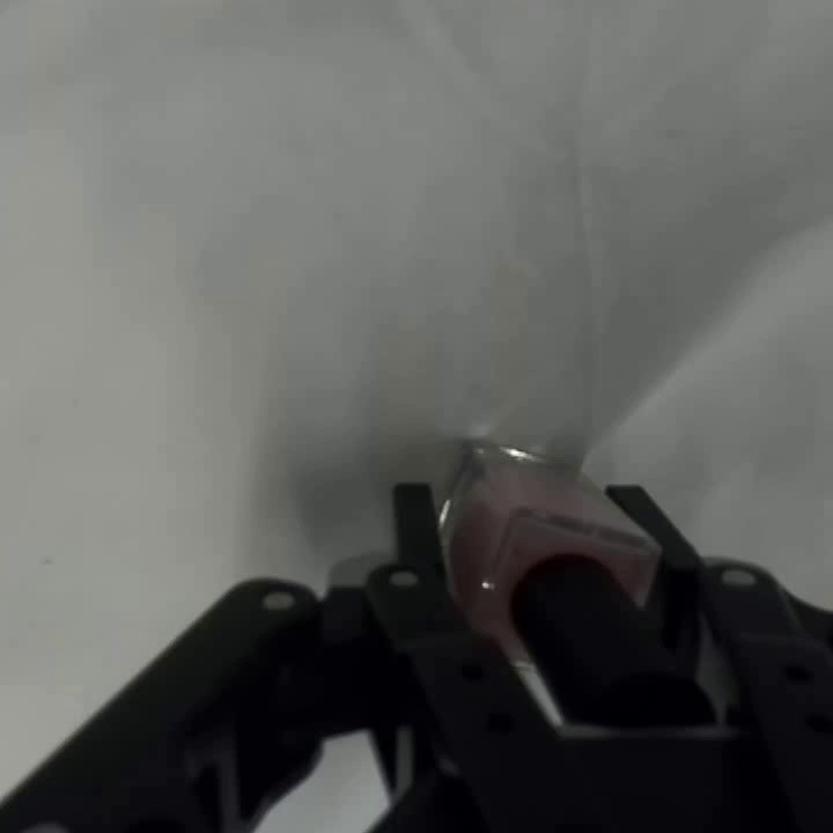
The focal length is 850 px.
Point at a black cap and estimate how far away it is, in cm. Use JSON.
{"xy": [587, 638], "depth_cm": 11.8}
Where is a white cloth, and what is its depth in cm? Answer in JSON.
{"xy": [26, 348], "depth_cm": 16.4}
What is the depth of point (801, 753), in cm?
8.3
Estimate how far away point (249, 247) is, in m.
0.163
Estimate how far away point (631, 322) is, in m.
0.175
